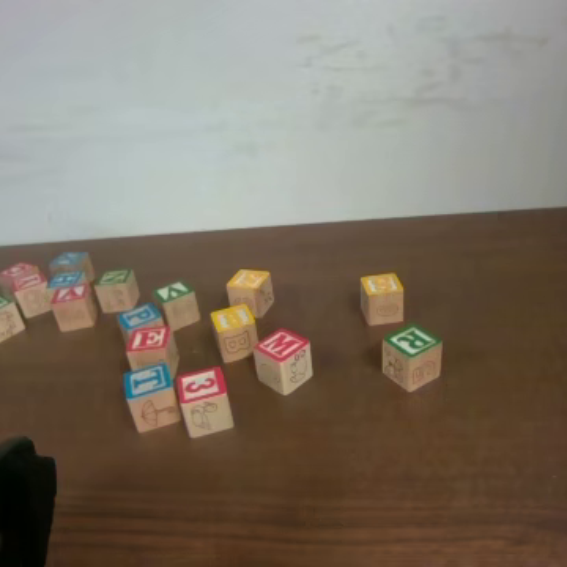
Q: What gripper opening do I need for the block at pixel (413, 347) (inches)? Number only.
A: 1.7
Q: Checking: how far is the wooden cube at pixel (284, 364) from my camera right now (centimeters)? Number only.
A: 35.2
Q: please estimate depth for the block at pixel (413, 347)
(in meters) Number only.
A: 0.346
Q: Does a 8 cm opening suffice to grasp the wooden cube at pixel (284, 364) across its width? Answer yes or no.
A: Yes.
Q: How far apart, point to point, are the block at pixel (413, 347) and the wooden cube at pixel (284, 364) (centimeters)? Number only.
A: 8.9
